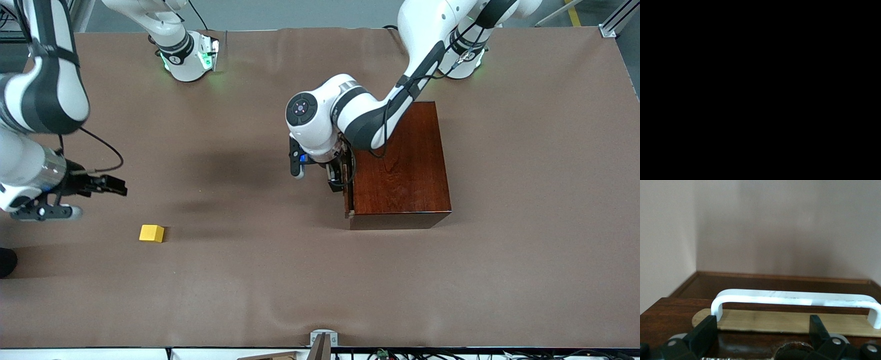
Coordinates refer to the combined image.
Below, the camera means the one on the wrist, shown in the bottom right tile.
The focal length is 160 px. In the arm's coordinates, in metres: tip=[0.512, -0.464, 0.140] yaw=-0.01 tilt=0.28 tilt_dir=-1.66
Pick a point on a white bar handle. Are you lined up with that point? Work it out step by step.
White bar handle: at (796, 298)
Going straight down, the gripper lands at: (762, 323)
Error right in the picture ≈ 0.031 m
Error up in the picture ≈ 0.038 m
Picture right, in the arm's axes = (cos(yaw), sin(yaw)) = (cos(-0.01), sin(-0.01)) = (1.000, -0.010)
Picture up, in the arm's axes = (-sin(yaw), cos(yaw)) = (0.010, 1.000)
Move = error right * picture right + error up * picture up = 0.031 * (1.000, -0.010) + 0.038 * (0.010, 1.000) = (0.031, 0.038) m
New position = tip + move = (0.512, -0.464) + (0.031, 0.038) = (0.543, -0.426) m
Distance to move = sqrt(0.031^2 + 0.038^2) = 0.049 m
Lined up (within 0.02 m)? 0.049 >= 0.02, so no
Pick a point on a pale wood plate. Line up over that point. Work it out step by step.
Pale wood plate: at (804, 321)
Going straight down, the gripper lands at: (762, 323)
Error right in the picture ≈ 0.042 m
Error up in the picture ≈ 0.003 m
Picture right, in the arm's axes = (cos(yaw), sin(yaw)) = (cos(-0.01), sin(-0.01)) = (1.000, -0.010)
Picture up, in the arm's axes = (-sin(yaw), cos(yaw)) = (0.010, 1.000)
Move = error right * picture right + error up * picture up = 0.042 * (1.000, -0.010) + 0.003 * (0.010, 1.000) = (0.042, 0.003) m
New position = tip + move = (0.512, -0.464) + (0.042, 0.003) = (0.554, -0.461) m
Distance to move = sqrt(0.042^2 + 0.003^2) = 0.042 m
Lined up before the move (within 0.02 m)? 0.042 >= 0.02, so no
